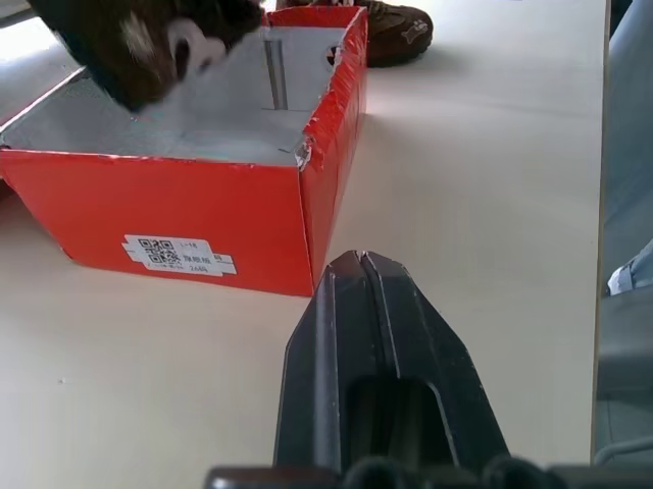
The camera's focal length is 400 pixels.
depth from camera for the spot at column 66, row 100 Approximately 205 mm
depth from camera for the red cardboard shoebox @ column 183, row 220 Approximately 173 mm
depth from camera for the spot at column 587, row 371 Approximately 163 mm
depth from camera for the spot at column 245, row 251 Approximately 180 mm
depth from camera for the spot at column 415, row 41 Approximately 353 mm
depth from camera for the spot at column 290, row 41 Approximately 278 mm
